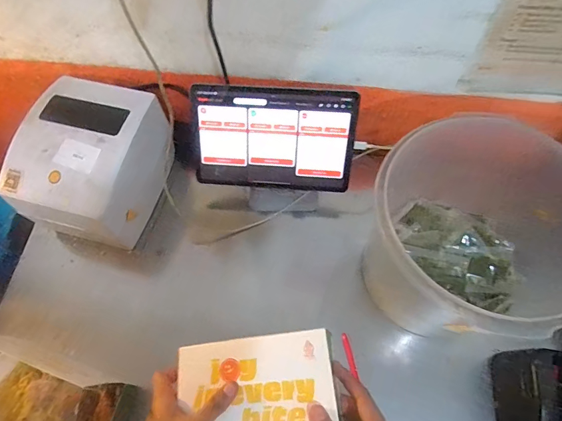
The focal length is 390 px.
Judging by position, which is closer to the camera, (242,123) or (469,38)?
(469,38)

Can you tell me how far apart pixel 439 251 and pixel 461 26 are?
0.981ft

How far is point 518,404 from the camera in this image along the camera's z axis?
51.6cm

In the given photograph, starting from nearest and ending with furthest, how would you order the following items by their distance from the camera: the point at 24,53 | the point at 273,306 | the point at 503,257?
1. the point at 503,257
2. the point at 24,53
3. the point at 273,306

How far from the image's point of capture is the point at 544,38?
50.3 cm

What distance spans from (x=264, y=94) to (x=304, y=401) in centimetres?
41.8

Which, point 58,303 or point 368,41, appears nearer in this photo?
point 368,41

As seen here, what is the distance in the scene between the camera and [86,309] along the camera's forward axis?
0.61 meters

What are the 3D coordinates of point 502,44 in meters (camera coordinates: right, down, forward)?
(0.285, -0.214, 0.518)

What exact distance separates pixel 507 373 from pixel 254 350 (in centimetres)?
36.1

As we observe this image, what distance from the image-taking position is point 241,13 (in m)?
0.54

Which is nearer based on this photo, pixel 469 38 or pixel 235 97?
pixel 469 38

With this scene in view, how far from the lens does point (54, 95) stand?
59.6 centimetres

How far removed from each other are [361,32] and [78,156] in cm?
42.3

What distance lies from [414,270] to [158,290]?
42.0cm

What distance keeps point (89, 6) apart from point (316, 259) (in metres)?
1.03

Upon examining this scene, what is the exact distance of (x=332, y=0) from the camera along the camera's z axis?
496 millimetres

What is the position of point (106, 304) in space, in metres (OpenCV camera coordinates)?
(-0.278, 0.150, 0.618)

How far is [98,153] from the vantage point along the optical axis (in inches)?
21.36

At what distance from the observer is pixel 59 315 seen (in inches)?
23.96

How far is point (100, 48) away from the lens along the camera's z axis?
0.61 metres

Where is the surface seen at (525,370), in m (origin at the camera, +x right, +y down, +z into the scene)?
(0.312, 0.205, 0.515)

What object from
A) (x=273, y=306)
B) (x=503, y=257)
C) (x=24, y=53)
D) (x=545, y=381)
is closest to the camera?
(x=545, y=381)
